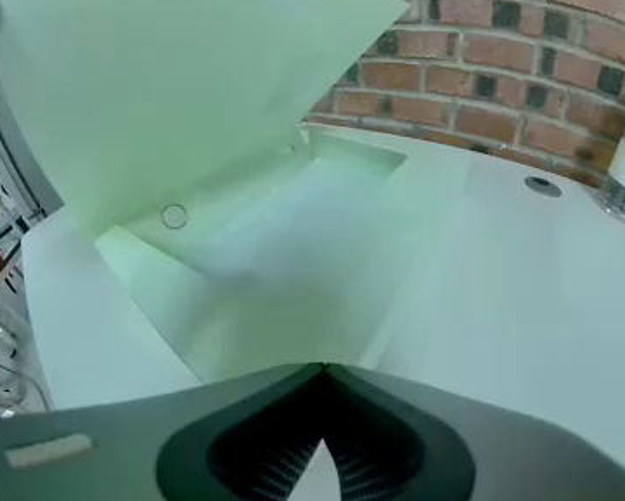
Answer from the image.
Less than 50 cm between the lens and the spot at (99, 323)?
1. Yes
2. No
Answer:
1
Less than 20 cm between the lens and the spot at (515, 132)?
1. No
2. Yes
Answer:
1
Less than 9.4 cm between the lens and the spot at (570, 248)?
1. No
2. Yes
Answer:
1
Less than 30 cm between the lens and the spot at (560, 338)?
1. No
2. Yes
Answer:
2
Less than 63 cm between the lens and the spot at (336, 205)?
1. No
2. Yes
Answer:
2
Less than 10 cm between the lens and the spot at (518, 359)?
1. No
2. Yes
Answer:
1
